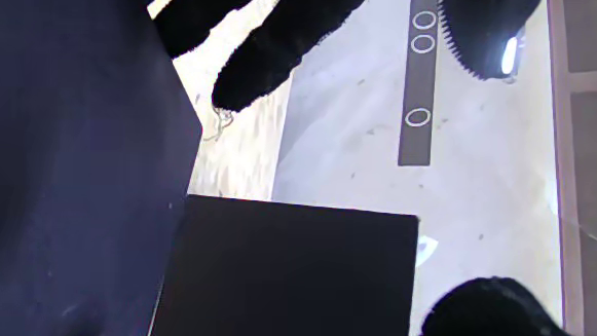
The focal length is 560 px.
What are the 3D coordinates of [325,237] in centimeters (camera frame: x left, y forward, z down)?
(-1.5, 36.7, 4.4)

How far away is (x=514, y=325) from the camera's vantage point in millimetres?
86

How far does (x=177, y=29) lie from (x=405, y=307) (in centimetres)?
21.4

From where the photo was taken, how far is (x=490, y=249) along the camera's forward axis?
2.418 feet

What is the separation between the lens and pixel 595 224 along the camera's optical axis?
0.730 m

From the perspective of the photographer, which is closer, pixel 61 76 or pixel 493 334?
pixel 493 334

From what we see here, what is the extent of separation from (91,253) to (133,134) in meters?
0.039

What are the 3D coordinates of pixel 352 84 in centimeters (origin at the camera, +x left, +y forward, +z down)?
(-7.4, 93.8, -12.6)

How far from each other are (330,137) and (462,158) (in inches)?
7.01

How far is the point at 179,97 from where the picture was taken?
0.199 metres

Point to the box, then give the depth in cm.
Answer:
[290,320], 34.1 cm

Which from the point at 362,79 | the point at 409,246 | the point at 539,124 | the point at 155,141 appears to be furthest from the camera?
the point at 362,79

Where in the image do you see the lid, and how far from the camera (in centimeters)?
[12,195], 10.6 centimeters

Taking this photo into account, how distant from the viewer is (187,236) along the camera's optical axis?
373 millimetres

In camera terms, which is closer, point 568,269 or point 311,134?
point 568,269

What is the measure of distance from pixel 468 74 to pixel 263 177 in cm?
38.3

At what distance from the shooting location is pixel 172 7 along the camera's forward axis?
0.212 meters

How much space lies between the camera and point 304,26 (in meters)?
0.202

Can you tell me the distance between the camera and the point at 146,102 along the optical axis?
0.554ft
